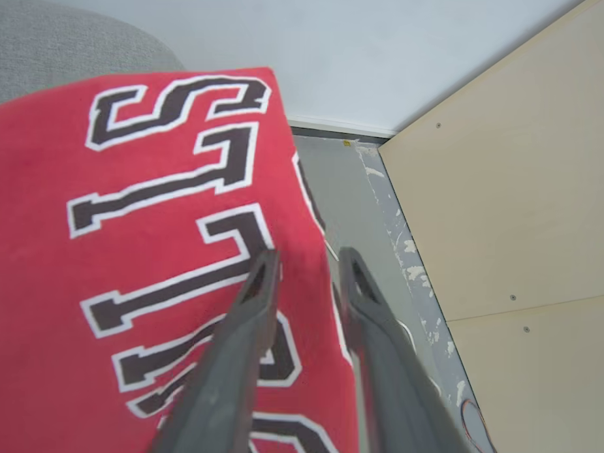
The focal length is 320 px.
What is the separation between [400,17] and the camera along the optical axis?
1.895 feet

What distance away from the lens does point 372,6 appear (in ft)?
1.79

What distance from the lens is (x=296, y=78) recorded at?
649 millimetres

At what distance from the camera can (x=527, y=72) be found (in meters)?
0.59

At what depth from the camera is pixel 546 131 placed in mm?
557

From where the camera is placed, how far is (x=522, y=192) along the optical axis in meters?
0.58

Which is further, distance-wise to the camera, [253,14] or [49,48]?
[253,14]

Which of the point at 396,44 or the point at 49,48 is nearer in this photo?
the point at 49,48

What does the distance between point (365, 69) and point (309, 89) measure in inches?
4.84

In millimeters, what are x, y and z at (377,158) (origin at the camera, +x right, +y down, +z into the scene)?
(230, -205, 971)

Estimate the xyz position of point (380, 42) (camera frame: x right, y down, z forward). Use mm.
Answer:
(149, -349, 618)

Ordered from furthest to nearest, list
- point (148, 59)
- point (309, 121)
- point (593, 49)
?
point (309, 121), point (593, 49), point (148, 59)

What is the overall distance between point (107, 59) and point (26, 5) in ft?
0.21

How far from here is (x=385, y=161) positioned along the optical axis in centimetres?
95.4

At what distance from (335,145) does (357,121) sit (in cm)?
9.5

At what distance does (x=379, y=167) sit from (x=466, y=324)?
19.45 inches

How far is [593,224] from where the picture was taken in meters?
0.48

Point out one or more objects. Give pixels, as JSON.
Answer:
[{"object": "garment", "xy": [31, 237]}]
